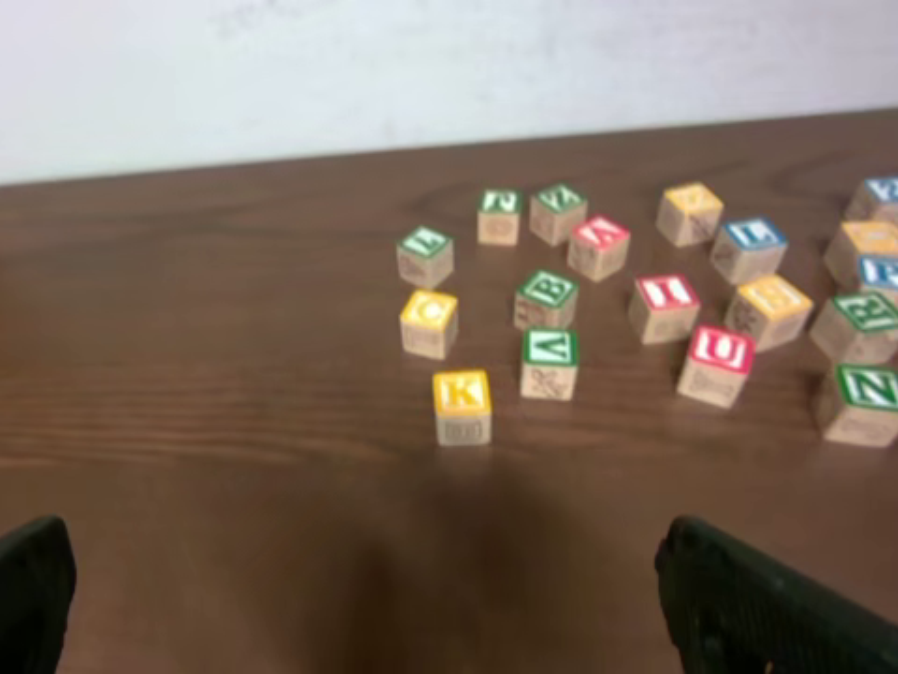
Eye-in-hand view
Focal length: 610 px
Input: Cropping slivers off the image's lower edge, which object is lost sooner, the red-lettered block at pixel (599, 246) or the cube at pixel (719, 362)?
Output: the cube
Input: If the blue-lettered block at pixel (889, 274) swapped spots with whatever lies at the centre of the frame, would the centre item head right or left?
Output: right
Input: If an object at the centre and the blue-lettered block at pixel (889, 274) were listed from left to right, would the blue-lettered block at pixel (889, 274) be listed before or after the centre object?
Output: after
